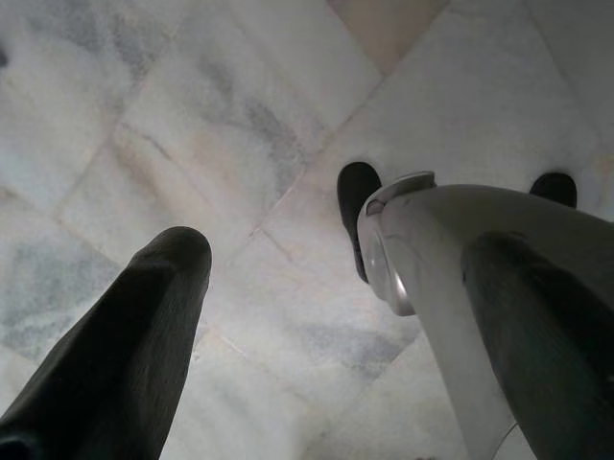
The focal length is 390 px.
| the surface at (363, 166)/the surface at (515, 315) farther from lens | The surface at (363, 166) |
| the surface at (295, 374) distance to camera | 64.1 centimeters |
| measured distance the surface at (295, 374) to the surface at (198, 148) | 39.4 centimeters |
